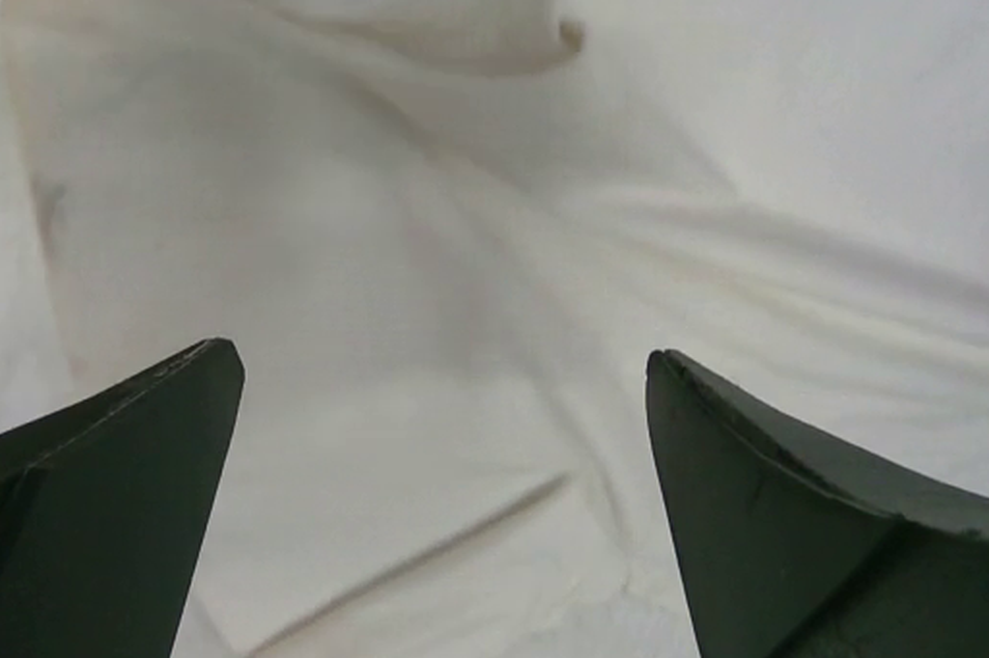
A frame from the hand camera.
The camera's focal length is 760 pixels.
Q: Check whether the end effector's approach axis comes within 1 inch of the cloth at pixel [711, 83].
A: No.
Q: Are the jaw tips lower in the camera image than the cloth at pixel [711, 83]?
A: Yes.
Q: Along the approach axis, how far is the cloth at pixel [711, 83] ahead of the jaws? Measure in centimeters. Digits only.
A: 9.6
